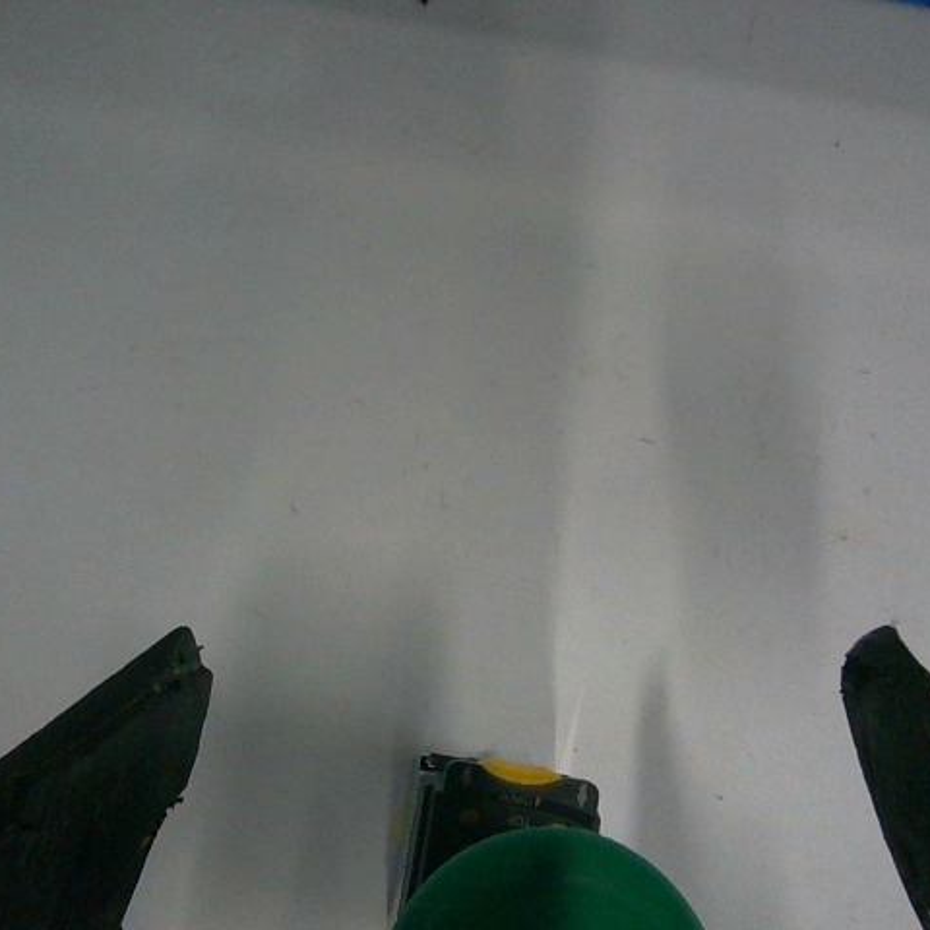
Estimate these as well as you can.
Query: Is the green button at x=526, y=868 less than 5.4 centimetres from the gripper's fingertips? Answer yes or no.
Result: Yes.
